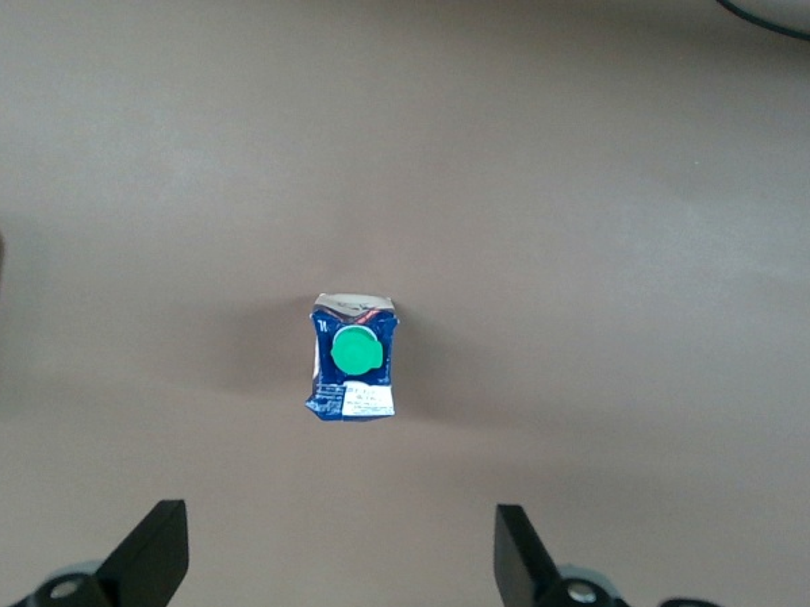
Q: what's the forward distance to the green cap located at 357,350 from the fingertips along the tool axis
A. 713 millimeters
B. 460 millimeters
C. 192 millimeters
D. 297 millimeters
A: C.
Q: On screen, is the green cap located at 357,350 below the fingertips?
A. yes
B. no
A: B.
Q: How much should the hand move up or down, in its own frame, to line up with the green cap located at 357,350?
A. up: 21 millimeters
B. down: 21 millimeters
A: A.
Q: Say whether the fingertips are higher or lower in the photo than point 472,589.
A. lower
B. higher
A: B.
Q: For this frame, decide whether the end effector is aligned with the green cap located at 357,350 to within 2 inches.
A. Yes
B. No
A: A.
